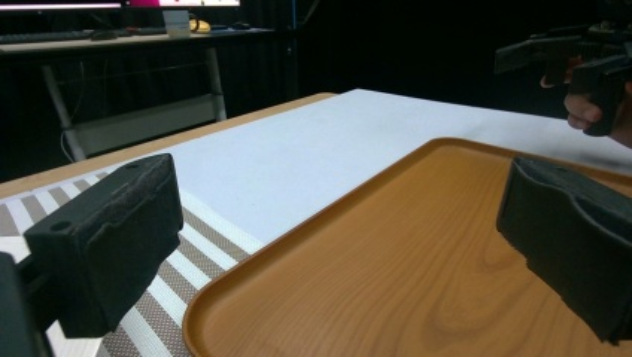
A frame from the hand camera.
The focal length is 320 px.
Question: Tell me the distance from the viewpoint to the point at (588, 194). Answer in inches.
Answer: 2.5

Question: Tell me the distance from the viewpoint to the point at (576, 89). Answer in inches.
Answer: 10.8

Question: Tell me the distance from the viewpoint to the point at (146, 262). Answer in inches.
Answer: 2.7

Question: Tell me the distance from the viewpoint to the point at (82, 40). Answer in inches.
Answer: 43.2

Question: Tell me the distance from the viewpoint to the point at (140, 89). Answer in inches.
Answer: 70.1

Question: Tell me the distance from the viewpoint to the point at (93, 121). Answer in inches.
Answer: 63.5

